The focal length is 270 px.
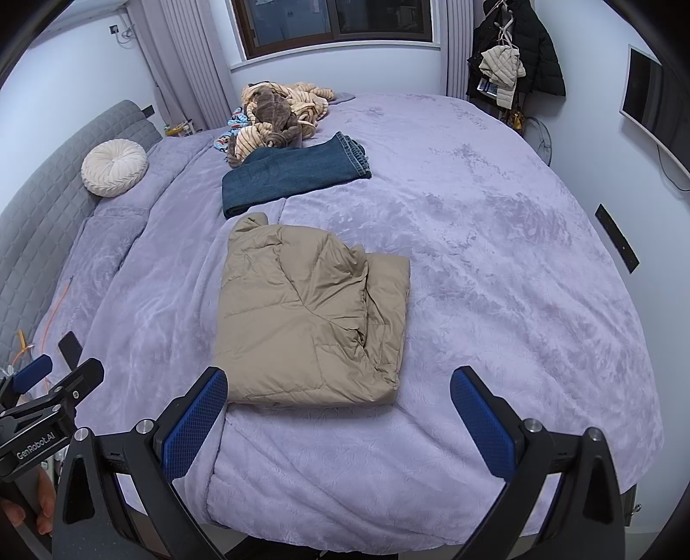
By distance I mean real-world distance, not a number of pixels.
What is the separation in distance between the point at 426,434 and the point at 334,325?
212mm

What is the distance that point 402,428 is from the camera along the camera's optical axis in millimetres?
344

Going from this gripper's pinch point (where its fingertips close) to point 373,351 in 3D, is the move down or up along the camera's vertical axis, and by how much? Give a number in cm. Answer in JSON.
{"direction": "down", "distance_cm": 4.0}

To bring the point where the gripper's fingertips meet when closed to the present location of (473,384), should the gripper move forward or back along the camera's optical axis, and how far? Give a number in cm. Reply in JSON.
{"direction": "back", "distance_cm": 3.6}

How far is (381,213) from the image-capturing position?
1.961 feet

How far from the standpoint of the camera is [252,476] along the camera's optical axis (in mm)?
317

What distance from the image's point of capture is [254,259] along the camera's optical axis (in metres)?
0.433

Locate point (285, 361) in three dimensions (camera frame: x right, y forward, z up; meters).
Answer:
(-0.067, 0.323, -0.085)

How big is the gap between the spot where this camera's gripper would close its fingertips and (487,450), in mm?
80

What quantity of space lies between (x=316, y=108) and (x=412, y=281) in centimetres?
85.2

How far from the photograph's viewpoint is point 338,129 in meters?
0.932

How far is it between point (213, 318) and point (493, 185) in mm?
802

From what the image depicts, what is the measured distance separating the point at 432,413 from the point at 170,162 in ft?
4.874

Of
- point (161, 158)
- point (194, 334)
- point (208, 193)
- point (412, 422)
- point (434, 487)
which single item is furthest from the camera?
point (161, 158)

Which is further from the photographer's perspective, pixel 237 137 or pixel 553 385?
pixel 237 137

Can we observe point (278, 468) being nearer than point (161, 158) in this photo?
Yes

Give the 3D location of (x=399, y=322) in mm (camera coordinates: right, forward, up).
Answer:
(84, 362, -40)

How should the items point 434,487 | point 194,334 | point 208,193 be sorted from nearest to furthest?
point 434,487
point 194,334
point 208,193

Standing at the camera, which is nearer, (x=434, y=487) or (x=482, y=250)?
(x=434, y=487)

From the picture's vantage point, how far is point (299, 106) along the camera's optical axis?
2.710ft

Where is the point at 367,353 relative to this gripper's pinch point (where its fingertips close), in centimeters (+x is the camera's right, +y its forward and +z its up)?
(3.7, 22.0, -4.4)

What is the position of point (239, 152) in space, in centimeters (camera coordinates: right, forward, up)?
(-34.8, 78.9, 49.4)

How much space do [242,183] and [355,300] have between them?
58.4 centimetres

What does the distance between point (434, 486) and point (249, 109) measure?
4.133ft

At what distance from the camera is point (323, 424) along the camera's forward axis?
36.4cm

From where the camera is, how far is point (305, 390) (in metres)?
0.306

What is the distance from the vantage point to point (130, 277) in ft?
1.911
